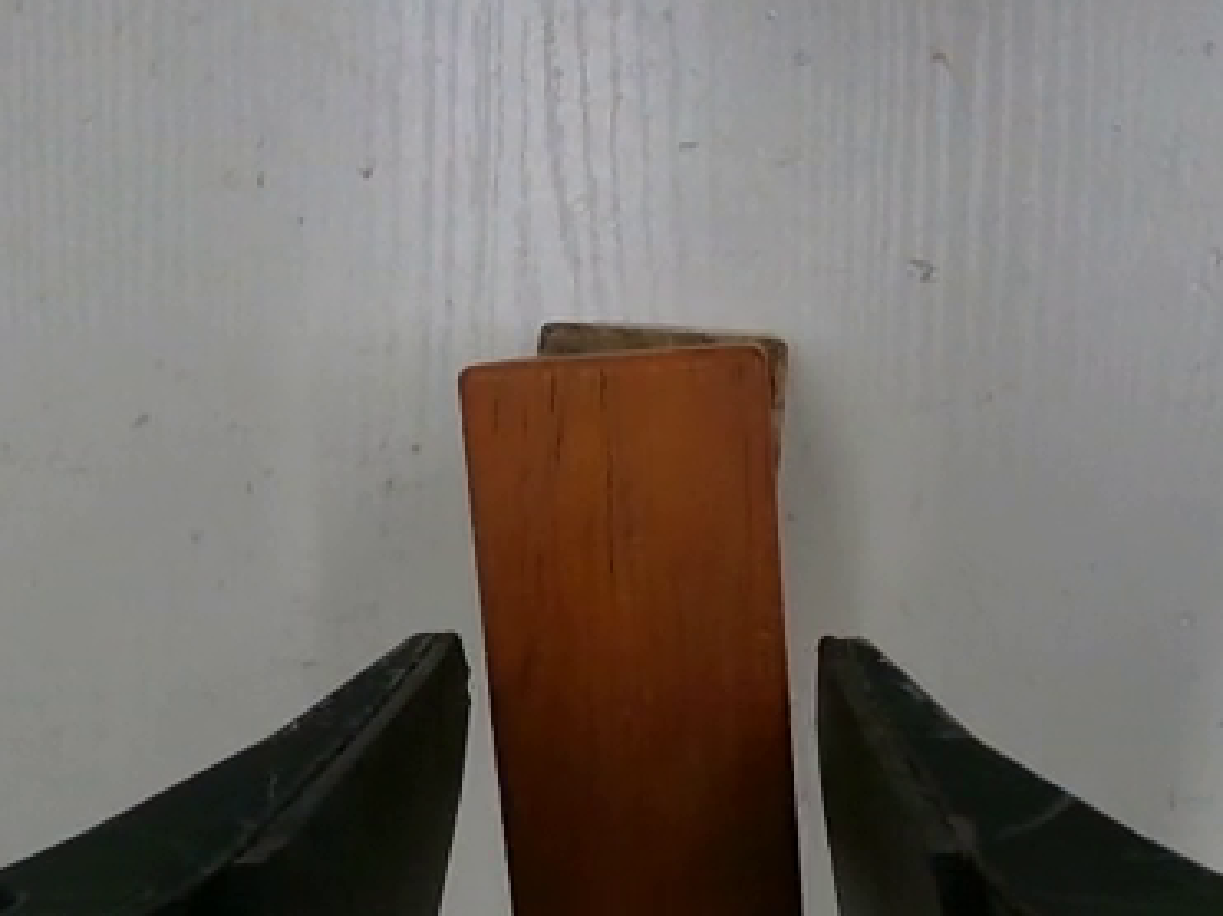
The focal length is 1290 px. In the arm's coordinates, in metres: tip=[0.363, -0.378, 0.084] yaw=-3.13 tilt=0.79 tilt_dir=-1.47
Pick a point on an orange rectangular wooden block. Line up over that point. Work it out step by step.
Orange rectangular wooden block: pixel (618, 466)
Where the gripper would land: (631, 666)
Offset right in the picture: about 0.002 m
Offset up in the picture: about 0.024 m
Picture right, in the arm's axes = (cos(yaw), sin(yaw)) = (cos(-3.13), sin(-3.13)) = (-1.000, -0.012)
Picture up, in the arm's axes = (-sin(yaw), cos(yaw)) = (0.012, -1.000)
Move = offset right * picture right + offset up * picture up = 0.002 * (-1.000, -0.012) + 0.024 * (0.012, -1.000) = (-0.002, -0.024) m
Goal = tip + move = (0.363, -0.378) + (-0.002, -0.024) = (0.361, -0.402) m
Length of the move = sqrt((-0.002)^2 + (-0.024)^2) = 0.024 m
Lined up before the move (within 0.02 m)? 0.024 >= 0.02, so no
